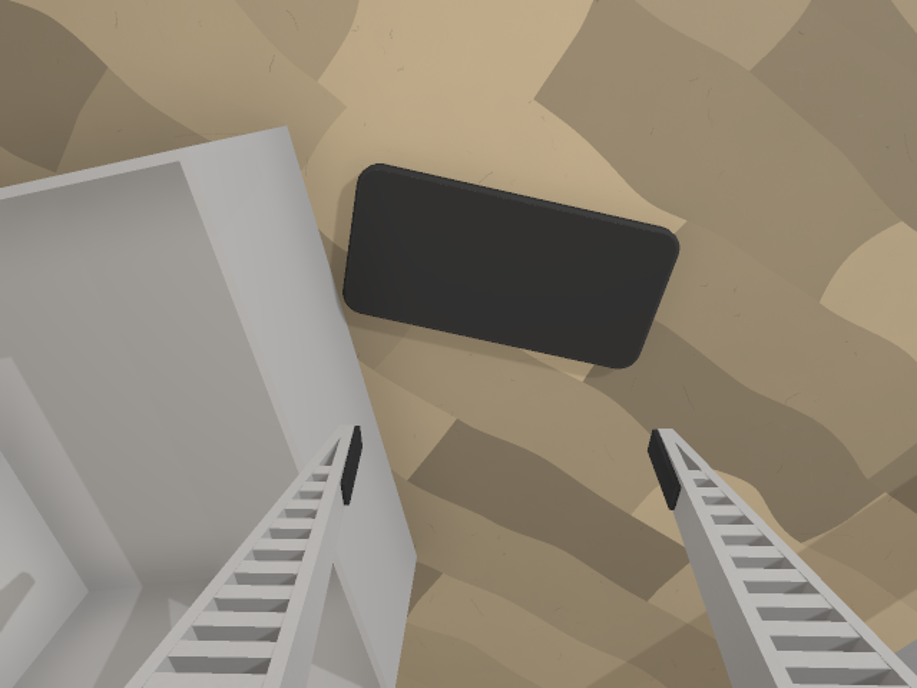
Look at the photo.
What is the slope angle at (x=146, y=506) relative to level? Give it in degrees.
0 deg

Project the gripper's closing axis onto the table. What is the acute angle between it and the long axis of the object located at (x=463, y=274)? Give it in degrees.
12 deg

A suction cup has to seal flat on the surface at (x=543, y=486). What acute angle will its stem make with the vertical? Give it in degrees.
0 deg

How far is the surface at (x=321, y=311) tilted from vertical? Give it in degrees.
0 deg

